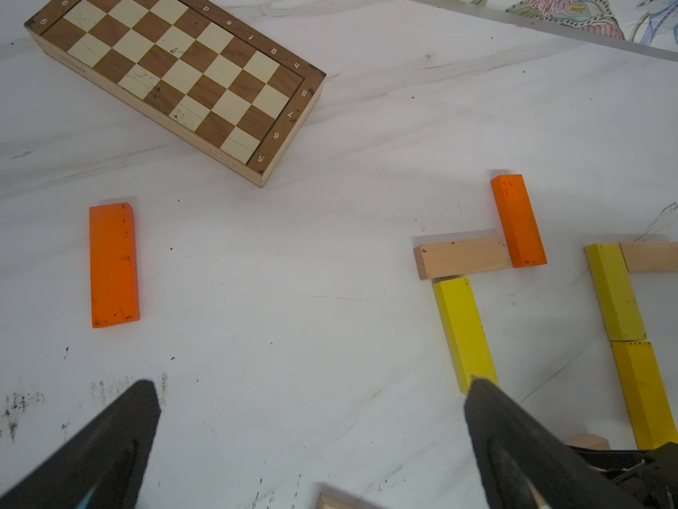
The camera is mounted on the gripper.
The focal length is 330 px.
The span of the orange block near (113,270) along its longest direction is 8.7 cm.
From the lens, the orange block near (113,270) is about 24.9 cm away.
